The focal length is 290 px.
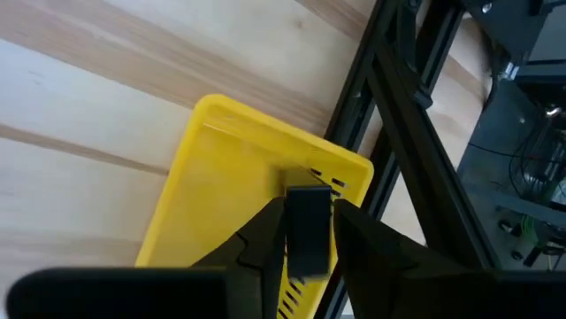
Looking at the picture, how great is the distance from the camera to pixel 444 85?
0.889ft

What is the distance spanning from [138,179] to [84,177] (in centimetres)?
2.7

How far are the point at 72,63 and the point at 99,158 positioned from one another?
5.0 centimetres

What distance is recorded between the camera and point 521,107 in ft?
5.79

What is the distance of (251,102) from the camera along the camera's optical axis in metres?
0.19

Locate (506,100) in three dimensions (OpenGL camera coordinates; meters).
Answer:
(1.310, 0.356, -1.676)

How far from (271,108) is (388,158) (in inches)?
4.39

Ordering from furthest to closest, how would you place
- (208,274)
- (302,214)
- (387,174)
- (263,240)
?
(387,174), (302,214), (263,240), (208,274)

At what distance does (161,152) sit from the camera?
0.17 m

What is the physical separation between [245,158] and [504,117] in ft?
6.69

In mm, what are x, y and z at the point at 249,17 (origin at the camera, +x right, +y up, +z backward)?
(-21, 89, -178)

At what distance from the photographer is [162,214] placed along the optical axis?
17.6 centimetres

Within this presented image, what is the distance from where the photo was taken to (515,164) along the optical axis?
1.90 meters

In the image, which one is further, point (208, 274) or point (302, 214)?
point (302, 214)

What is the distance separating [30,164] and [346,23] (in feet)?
0.70

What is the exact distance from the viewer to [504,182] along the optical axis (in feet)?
6.20

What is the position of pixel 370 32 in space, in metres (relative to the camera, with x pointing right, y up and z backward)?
(0.065, 0.097, -0.216)

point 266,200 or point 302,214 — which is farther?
point 266,200

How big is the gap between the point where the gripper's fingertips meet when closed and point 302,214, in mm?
12

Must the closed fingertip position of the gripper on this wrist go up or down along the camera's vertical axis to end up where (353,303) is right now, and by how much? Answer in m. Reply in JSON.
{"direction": "down", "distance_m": 0.024}

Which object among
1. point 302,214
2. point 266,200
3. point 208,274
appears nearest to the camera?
point 208,274

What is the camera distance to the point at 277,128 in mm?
144

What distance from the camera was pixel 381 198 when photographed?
0.25 m

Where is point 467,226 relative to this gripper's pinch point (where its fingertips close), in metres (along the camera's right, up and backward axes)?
(0.075, -0.012, -0.023)

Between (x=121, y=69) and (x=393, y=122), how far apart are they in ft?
0.51

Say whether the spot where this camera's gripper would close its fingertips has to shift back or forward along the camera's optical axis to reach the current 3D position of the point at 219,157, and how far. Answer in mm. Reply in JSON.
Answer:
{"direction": "forward", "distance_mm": 79}

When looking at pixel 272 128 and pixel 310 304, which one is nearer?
pixel 272 128
